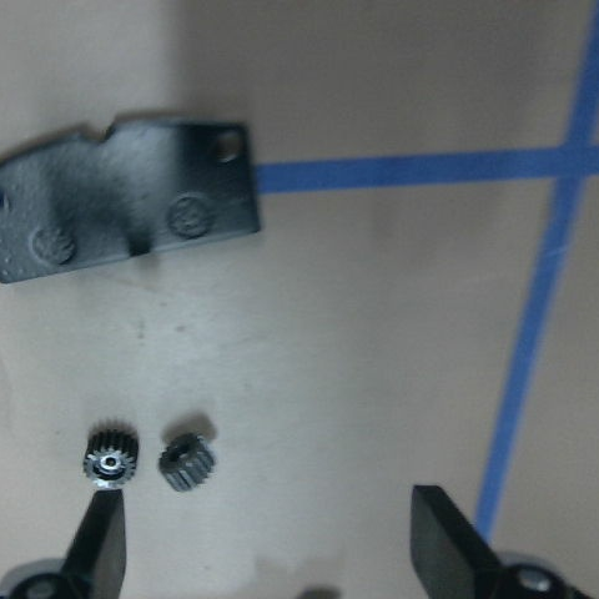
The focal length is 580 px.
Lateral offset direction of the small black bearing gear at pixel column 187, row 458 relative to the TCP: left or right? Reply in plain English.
From what I can see, left.
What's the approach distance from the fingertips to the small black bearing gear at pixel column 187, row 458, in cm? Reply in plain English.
6.7 cm.
